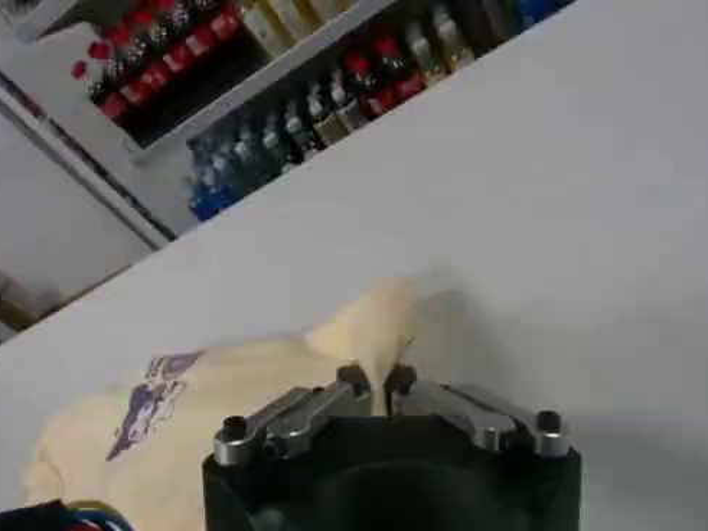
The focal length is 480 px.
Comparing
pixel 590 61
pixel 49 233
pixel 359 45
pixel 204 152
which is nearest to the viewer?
pixel 590 61

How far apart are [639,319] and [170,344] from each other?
31.5 centimetres

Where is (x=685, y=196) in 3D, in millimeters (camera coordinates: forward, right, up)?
(203, 144, 30)

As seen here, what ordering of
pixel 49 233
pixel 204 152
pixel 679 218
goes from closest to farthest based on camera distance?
pixel 679 218, pixel 204 152, pixel 49 233

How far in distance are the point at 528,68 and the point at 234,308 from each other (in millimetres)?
275

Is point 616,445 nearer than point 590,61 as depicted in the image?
Yes

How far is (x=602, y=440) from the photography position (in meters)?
0.16

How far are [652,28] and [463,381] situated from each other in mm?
258

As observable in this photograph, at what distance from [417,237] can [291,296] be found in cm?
9.4

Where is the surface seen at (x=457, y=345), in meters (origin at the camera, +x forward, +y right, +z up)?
(0.218, 0.048, -0.037)

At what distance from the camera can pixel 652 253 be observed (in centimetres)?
19.4

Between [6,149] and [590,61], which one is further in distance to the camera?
[6,149]

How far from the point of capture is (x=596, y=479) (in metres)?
0.15

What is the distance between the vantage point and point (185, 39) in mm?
1096

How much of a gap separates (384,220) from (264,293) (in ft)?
0.33

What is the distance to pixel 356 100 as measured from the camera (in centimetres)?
117.5

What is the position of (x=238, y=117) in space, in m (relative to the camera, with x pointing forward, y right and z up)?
(1.407, -0.337, 0.430)

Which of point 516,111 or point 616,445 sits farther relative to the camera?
point 516,111

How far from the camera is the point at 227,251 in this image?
418mm

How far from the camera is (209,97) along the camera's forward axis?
1.18 metres

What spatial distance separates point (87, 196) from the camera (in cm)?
207.8

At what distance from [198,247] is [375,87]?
2.701ft

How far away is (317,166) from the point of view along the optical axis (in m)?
0.43
